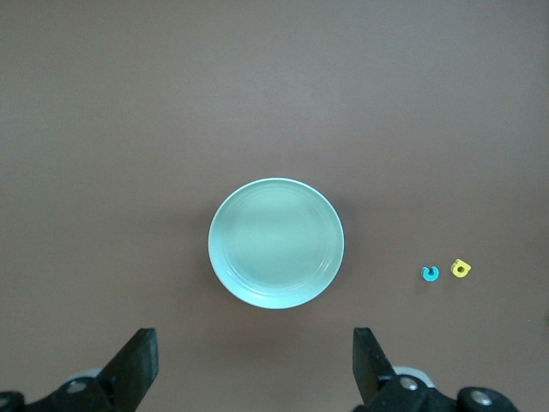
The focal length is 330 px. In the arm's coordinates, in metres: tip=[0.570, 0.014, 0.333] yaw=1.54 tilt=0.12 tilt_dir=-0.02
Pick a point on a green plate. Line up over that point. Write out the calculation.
Green plate: pixel (275, 240)
Where the gripper would land: (269, 203)
Gap right in the image ≈ 0.008 m
Gap up in the image ≈ -0.058 m
Image right, in the arm's axes = (cos(yaw), sin(yaw)) = (cos(1.54), sin(1.54)) = (0.031, 1.000)
Image up, in the arm's axes = (-sin(yaw), cos(yaw)) = (-1.000, 0.031)
Move = gap right * image right + gap up * image up = 0.008 * (0.031, 1.000) + (-0.058) * (-1.000, 0.031) = (0.058, 0.006) m
Target = tip + move = (0.570, 0.014) + (0.058, 0.006) = (0.628, 0.020) m
Length of the move = sqrt(0.058^2 + 0.006^2) = 0.058 m
Lined up already (within 0.02 m)? 0.058 >= 0.02, so no
